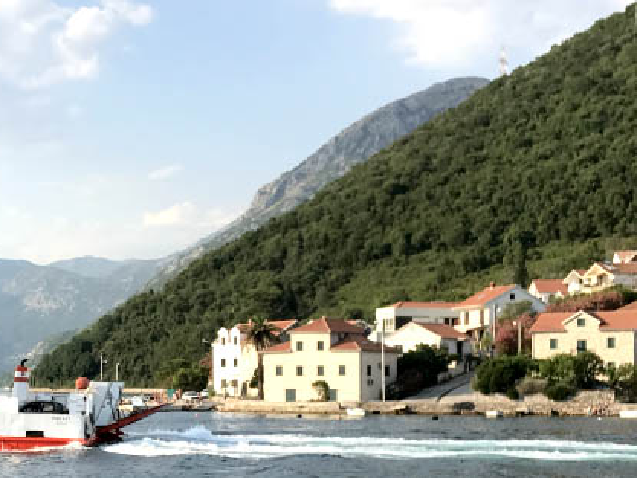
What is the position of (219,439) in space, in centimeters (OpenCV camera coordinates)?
(-609, 1238, 6126)

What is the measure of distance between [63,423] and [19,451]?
293cm

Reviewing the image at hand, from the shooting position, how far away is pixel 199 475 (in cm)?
4391

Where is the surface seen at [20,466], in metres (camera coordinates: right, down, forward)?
(-14.76, 11.29, 48.07)

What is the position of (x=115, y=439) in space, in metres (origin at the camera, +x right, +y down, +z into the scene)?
(-12.10, 11.97, 58.67)

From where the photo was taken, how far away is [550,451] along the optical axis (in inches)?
2113

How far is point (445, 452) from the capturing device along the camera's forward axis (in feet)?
176

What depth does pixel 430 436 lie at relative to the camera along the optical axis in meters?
69.4

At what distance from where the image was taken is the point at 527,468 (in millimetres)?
47179

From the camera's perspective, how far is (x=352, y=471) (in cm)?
4542

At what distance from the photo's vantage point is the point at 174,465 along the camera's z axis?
1904 inches

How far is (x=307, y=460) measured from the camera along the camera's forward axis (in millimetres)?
50338

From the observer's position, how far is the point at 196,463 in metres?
49.1
